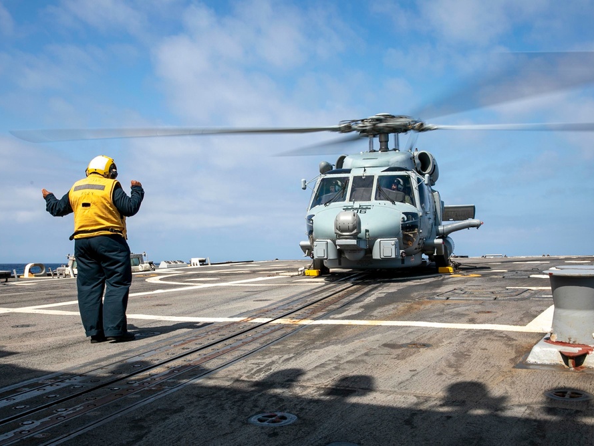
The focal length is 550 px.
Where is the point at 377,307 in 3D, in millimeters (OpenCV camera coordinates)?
(1212, 1263, 8247)

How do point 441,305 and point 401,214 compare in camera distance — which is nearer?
point 441,305

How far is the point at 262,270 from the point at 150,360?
14.0 meters

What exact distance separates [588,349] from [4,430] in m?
4.22

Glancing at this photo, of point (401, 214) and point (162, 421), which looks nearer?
point (162, 421)

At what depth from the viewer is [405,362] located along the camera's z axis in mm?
4665

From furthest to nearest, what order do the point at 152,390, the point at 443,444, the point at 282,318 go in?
1. the point at 282,318
2. the point at 152,390
3. the point at 443,444

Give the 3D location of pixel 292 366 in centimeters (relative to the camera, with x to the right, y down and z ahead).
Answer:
(-3, 121, 462)

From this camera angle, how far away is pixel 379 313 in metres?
7.60

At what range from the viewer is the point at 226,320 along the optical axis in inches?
283

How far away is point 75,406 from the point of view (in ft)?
11.9

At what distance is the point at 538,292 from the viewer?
30.5 ft

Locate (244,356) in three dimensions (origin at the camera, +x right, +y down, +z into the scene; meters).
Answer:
(-0.49, 1.23, 5.07)

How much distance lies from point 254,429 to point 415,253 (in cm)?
1091

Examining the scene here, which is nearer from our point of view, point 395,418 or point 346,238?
point 395,418

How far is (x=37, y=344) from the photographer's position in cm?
575

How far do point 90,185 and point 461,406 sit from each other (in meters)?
4.41

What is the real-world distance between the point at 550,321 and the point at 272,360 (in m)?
3.50

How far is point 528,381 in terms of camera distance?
4049 mm

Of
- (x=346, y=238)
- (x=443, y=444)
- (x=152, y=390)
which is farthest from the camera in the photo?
(x=346, y=238)

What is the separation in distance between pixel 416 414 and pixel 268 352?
2095mm

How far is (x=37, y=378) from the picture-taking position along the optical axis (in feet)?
14.2

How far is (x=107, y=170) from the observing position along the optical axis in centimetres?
614
